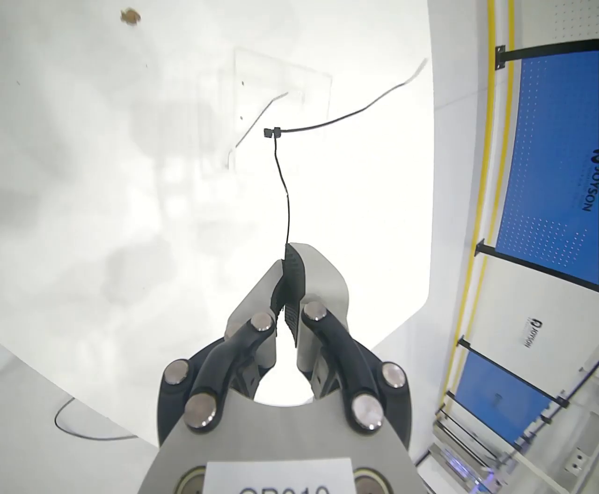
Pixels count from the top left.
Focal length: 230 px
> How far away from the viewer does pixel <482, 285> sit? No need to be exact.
I'd estimate 224 centimetres.
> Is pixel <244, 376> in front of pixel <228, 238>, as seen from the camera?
yes
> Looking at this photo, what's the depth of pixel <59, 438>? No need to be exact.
Close to 87 centimetres.
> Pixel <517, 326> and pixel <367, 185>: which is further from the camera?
It's pixel <517, 326>.
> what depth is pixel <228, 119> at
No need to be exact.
The depth is 21 centimetres.
